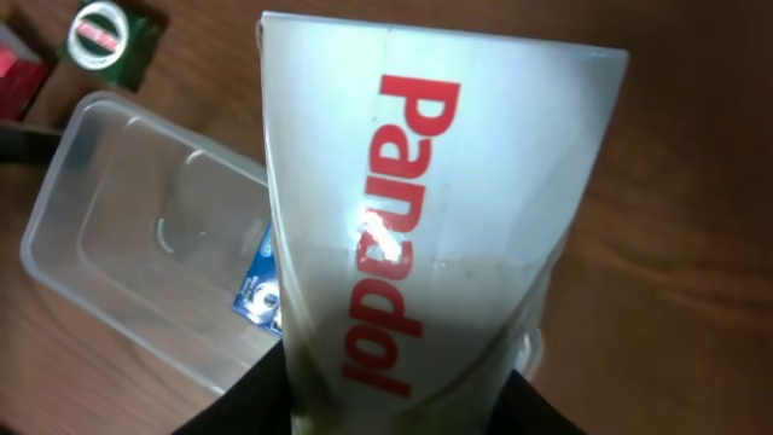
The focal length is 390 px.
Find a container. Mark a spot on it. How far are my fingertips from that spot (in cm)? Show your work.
Where the fingertips would meet: pixel (382, 360), depth ~ 9.5 cm
Container: pixel (149, 221), depth ~ 35.2 cm
Forward = object depth - fingertip depth = 35.2 - 9.5 = 25.7 cm
Right of the fingertips ~ -21.1 cm
Down from the fingertips ~ -3.0 cm
Distance = sqrt(forward**2 + right**2 + down**2) = sqrt(25.7**2 + (-21.1)**2 + (-3.0)**2) = 33.4 cm
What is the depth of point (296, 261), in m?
0.07
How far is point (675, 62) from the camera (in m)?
0.28
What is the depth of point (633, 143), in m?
0.29
